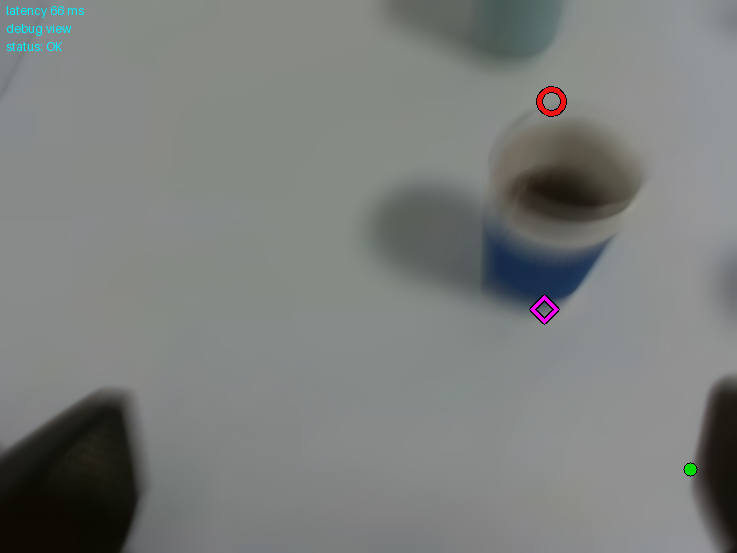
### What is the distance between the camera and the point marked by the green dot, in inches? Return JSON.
{"result_in": 11.0}

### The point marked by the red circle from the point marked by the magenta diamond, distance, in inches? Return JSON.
{"result_in": 6.3}

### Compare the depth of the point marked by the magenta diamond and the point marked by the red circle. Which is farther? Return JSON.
{"result": "point marked by the red circle"}

